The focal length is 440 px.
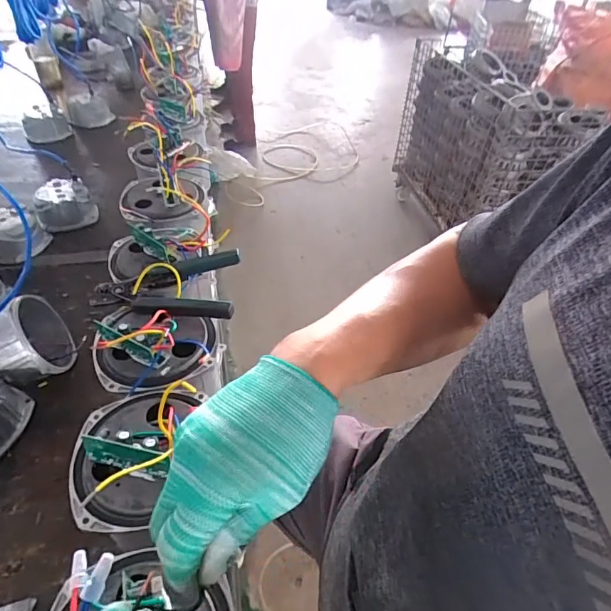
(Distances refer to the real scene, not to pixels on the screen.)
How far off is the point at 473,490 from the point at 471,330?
0.556ft

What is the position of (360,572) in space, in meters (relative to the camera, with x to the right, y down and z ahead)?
(0.042, 0.203, 0.336)

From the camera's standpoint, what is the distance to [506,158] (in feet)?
5.851

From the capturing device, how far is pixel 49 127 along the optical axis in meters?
1.377

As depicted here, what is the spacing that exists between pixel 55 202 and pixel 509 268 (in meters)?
1.004

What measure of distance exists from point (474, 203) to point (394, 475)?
1867mm

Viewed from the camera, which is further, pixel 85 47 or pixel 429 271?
pixel 85 47

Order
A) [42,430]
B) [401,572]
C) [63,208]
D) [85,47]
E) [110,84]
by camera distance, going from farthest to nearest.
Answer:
1. [85,47]
2. [110,84]
3. [63,208]
4. [42,430]
5. [401,572]

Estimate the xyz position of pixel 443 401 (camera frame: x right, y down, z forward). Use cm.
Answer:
(9.1, 6.3, 28.9)

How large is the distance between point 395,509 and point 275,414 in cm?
14.3

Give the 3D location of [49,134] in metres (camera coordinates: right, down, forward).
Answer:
(-0.812, -0.543, 1.398)

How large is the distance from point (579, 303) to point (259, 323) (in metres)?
1.896

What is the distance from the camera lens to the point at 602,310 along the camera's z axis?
0.673 ft

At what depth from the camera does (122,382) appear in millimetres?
461

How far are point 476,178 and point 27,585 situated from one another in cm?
200.7

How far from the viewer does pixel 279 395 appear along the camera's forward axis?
267 mm

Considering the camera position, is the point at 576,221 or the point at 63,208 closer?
the point at 576,221

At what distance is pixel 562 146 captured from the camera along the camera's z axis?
1788 millimetres

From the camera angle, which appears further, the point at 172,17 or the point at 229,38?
the point at 229,38

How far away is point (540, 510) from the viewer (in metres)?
0.209

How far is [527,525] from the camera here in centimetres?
21.7

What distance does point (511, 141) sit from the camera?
173.9 cm

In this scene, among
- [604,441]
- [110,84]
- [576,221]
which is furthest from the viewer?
[110,84]
